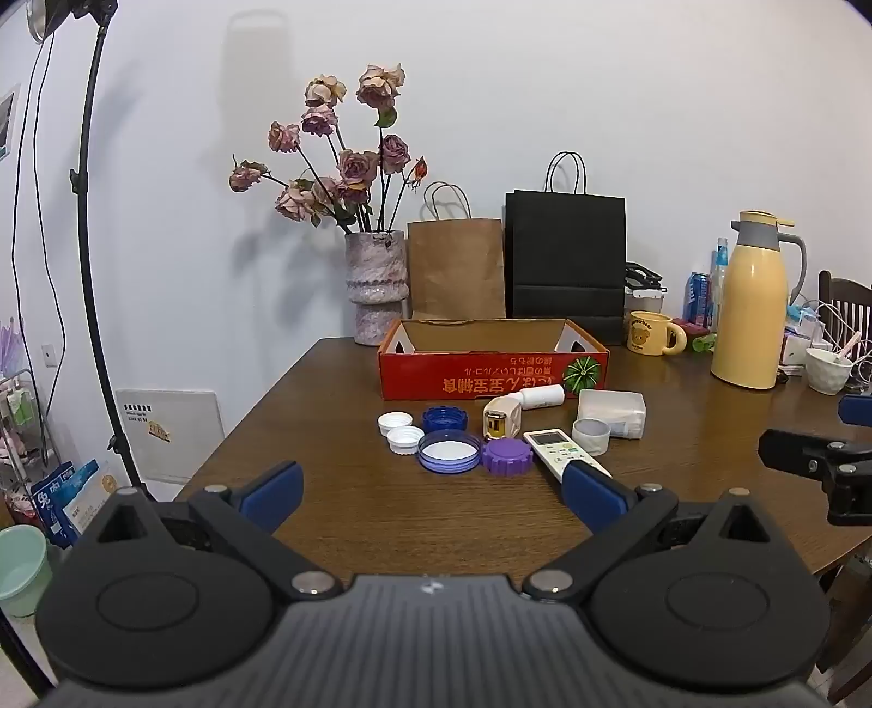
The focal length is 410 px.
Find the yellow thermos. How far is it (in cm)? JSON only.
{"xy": [751, 305], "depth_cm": 54.1}
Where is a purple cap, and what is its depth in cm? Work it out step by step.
Position in the image: (507, 457)
Edges: (482, 456), (532, 456)
Apparent span = 532 − 482 = 50 px
Actual span ≈ 5.2 cm
Depth = focal length × actual span ÷ apparent span = 410 × 5.2 ÷ 50 = 42.6 cm
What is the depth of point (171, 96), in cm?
76.4
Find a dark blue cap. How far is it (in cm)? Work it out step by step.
Position in the image: (444, 417)
Edges: (420, 421), (468, 416)
Apparent span = √((468 − 420)² + (421 − 416)²) = 48 px
Actual span ≈ 5.8 cm
Depth = focal length × actual span ÷ apparent span = 410 × 5.8 ÷ 48 = 49.5 cm
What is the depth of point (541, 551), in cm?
29.1
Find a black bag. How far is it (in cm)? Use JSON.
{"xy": [565, 261], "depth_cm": 80.6}
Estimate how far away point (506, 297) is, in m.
0.880
